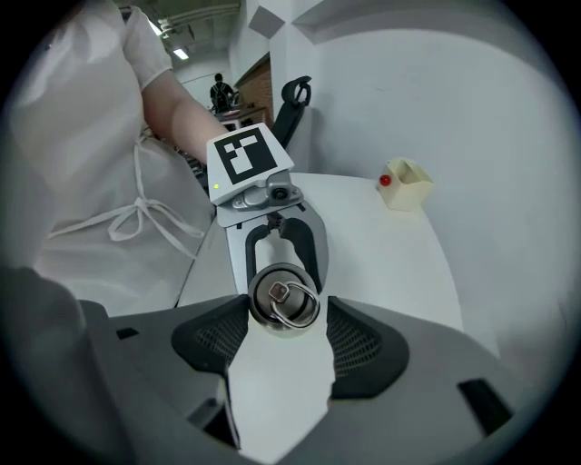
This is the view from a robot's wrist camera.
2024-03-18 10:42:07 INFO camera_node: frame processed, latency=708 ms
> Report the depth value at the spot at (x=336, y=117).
0.681 m
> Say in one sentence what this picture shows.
A wide-angle view looks past gripper jaws at a round metal-topped object with a ring on it, above a white table, with a second gripper bearing a black and white marker beyond it.
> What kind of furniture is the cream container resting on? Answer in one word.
Table
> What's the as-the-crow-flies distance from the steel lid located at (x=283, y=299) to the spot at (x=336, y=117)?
0.991 m
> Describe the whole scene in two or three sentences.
A person in light clothing with a tied waist cord stands on the left beside a white table. Two grippers meet around a round metal object with a ring on top, and the far one carries a square black and white marker. A cream container with a red spot sits near the white wall on the right, and another person is visible in the background.
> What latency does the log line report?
708 ms
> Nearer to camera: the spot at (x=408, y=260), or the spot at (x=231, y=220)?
the spot at (x=231, y=220)
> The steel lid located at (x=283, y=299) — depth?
0.092 m
